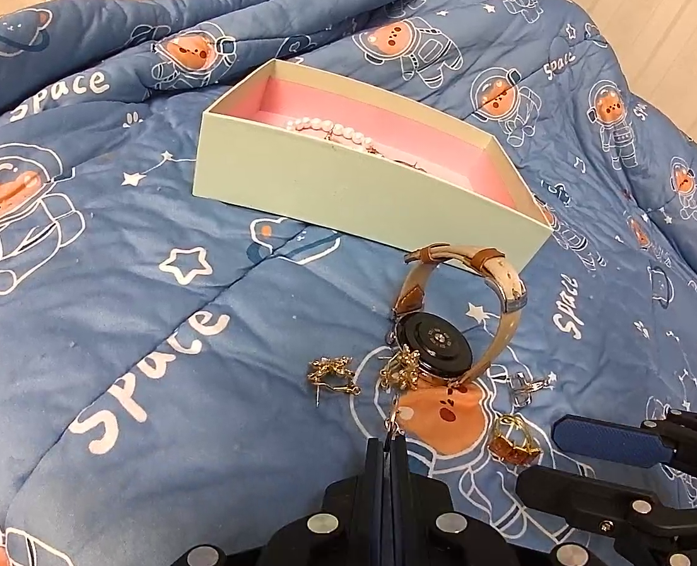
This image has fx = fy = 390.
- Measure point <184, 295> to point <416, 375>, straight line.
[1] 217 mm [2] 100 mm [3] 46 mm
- 2
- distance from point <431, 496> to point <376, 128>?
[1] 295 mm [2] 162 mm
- 1
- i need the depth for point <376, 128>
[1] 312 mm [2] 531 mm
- 1
